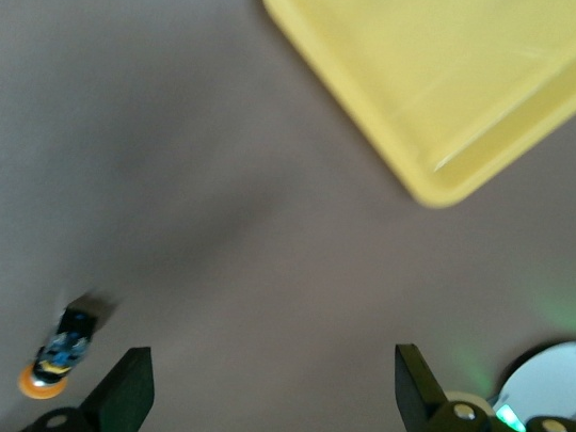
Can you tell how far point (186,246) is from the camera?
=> The depth is 14.7 in.
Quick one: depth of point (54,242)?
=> Depth: 13.7 in.
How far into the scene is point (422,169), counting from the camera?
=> Roughly 14.1 in.
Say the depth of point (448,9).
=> Roughly 12.1 in.
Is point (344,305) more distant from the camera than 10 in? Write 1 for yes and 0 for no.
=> 1
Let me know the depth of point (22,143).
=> Approximately 11.9 in.
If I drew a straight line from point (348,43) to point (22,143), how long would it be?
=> Roughly 9.9 in in a straight line.
